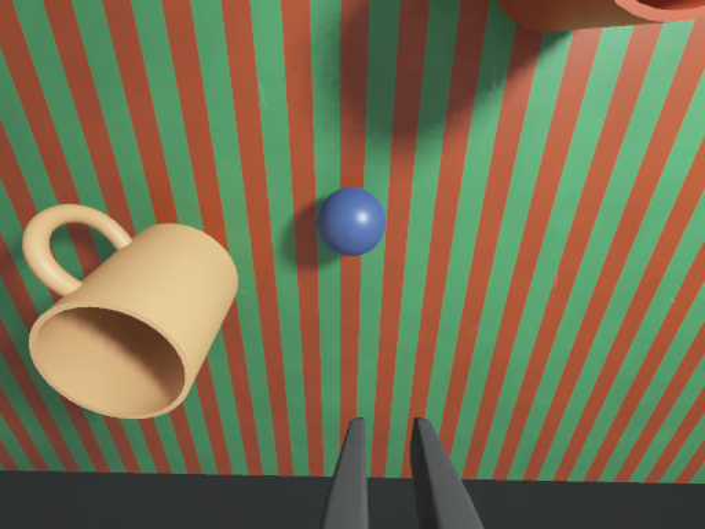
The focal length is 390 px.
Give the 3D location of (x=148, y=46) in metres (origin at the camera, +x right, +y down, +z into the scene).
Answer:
(-0.105, -0.112, 0.201)

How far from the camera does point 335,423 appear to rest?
33.9 centimetres

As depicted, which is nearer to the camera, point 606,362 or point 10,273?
point 10,273

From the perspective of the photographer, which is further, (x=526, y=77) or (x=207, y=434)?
(x=207, y=434)

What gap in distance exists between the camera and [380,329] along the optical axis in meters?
0.289

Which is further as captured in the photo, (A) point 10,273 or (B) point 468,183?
(A) point 10,273

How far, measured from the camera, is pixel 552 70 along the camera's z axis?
8.05 inches

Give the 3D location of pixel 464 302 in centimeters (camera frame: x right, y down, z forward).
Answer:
(7.9, 2.7, 27.6)

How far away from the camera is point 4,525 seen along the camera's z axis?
1.585m

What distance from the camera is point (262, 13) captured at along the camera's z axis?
19.3 cm

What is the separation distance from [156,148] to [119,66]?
43mm

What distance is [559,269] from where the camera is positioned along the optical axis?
0.262 metres

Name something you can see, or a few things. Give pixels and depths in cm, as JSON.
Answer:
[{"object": "ball", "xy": [351, 221], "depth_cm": 20.6}, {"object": "mug", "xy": [139, 284], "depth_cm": 19.0}]

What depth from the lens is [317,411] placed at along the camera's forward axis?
331 millimetres

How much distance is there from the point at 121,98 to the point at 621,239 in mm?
310

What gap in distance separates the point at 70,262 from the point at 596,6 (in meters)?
0.312

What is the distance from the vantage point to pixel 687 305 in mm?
275

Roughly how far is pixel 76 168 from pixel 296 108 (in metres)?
0.137
